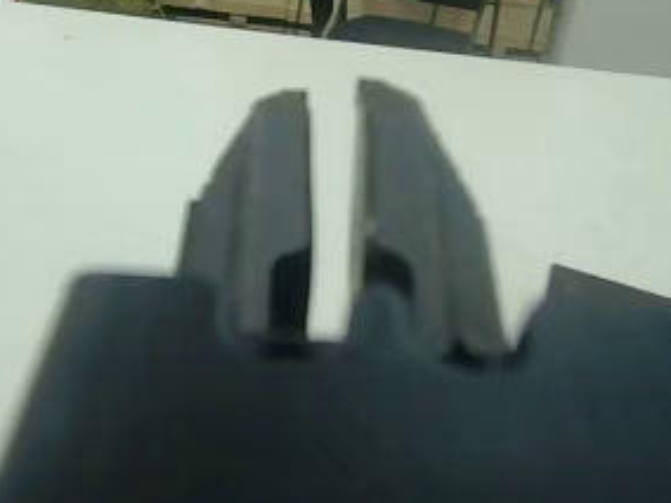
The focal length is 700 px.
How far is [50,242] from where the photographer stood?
265mm

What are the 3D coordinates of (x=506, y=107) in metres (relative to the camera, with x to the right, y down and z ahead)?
(0.124, -0.105, 0.499)

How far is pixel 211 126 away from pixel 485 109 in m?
0.203

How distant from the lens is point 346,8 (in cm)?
233.7

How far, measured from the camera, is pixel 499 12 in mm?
2476

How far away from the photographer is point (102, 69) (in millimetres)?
454

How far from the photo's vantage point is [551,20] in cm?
245.6

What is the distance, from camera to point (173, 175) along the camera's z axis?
32.8cm

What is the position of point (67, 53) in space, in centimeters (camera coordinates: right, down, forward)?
(-18.8, -13.9, 47.2)

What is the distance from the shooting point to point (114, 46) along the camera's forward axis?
509 mm

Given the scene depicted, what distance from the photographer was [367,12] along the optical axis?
236.3cm

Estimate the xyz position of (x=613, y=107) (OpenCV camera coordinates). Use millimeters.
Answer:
(216, -112, 535)

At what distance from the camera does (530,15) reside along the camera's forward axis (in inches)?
97.82

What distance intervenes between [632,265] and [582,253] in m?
0.021
